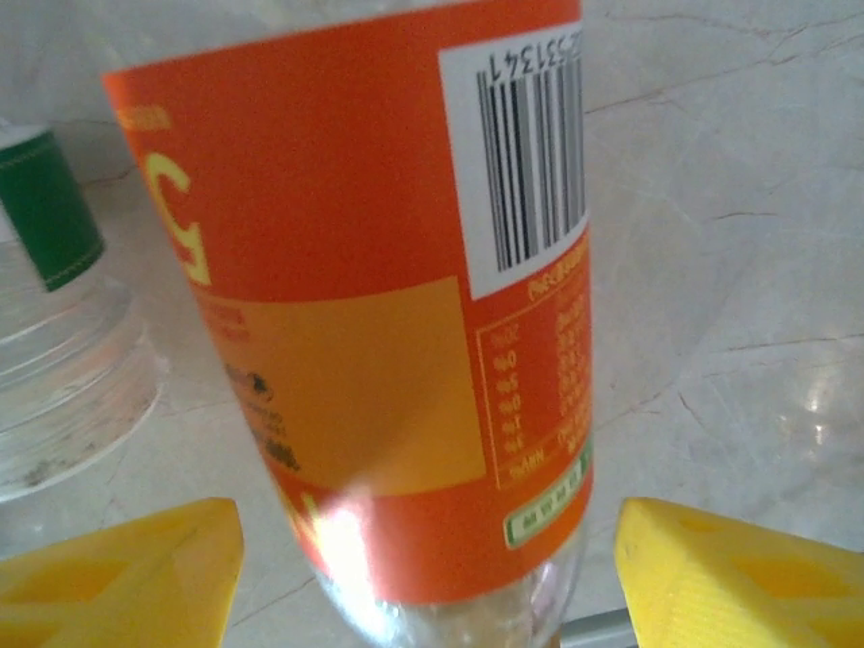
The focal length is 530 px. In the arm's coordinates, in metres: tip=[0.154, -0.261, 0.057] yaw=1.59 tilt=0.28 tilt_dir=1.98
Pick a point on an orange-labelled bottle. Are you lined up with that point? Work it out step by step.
Orange-labelled bottle: at (338, 270)
Where the gripper would land: (428, 526)
Error right in the picture ≈ -0.014 m
Error up in the picture ≈ 0.052 m
Picture right, in the arm's axes = (cos(yaw), sin(yaw)) = (cos(1.59), sin(1.59)) = (-0.019, 1.000)
Picture up, in the arm's axes = (-sin(yaw), cos(yaw)) = (-1.000, -0.019)
Move = error right × picture right + error up × picture up = -0.014 × (-0.019, 1.000) + 0.052 × (-1.000, -0.019) = (-0.052, -0.015) m
Goal = tip + move = (0.154, -0.261) + (-0.052, -0.015) = (0.102, -0.276) m
Distance to move = √((-0.052)² + (-0.015)²) = 0.054 m
Lined up (within 0.02 m)? 0.054 ≥ 0.02, so no
